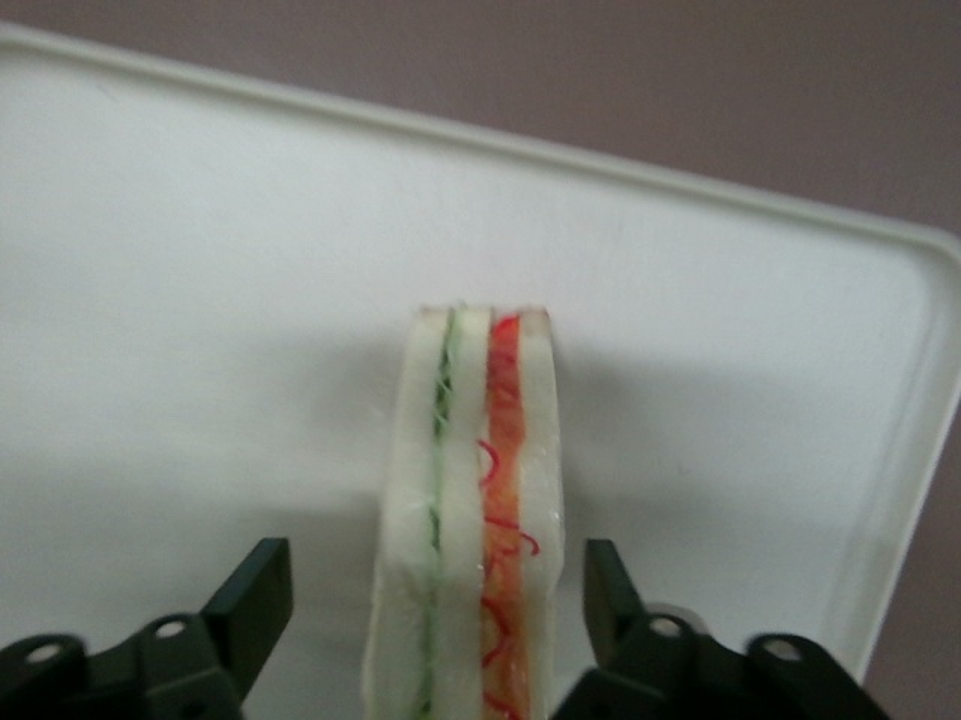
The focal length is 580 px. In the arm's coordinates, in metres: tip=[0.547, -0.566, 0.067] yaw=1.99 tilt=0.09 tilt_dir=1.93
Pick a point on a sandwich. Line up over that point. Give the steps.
Sandwich: pixel (469, 512)
Spot straight below the gripper: (441, 554)
Error right in the image ≈ 0.007 m
Error up in the image ≈ 0.019 m
Image right, in the arm's axes = (cos(yaw), sin(yaw)) = (cos(1.99), sin(1.99)) = (-0.407, 0.913)
Image up, in the arm's axes = (-sin(yaw), cos(yaw)) = (-0.913, -0.407)
Move = error right × image right + error up × image up = 0.007 × (-0.407, 0.913) + 0.019 × (-0.913, -0.407) = (-0.020, -0.001) m
Target = tip + move = (0.547, -0.566) + (-0.020, -0.001) = (0.527, -0.567) m
Length of the move = √((-0.020)² + (-0.001)²) = 0.02002 m
Already lined up (within 0.02 m)? 0.02002 ≥ 0.02, so no
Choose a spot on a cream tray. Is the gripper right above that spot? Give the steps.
Cream tray: pixel (197, 300)
Spot straight below the gripper: (441, 554)
Error right in the image ≈ -0.082 m
Error up in the image ≈ 0.069 m
Image right, in the arm's axes = (cos(yaw), sin(yaw)) = (cos(1.99), sin(1.99)) = (-0.407, 0.913)
Image up, in the arm's axes = (-sin(yaw), cos(yaw)) = (-0.913, -0.407)
Move = error right × image right + error up × image up = -0.082 × (-0.407, 0.913) + 0.069 × (-0.913, -0.407) = (-0.030, -0.103) m
Target = tip + move = (0.547, -0.566) + (-0.030, -0.103) = (0.517, -0.669) m
Length of the move = √((-0.030)² + (-0.103)²) = 0.107 m
Lined up (within 0.02 m)? 0.107 ≥ 0.02, so no
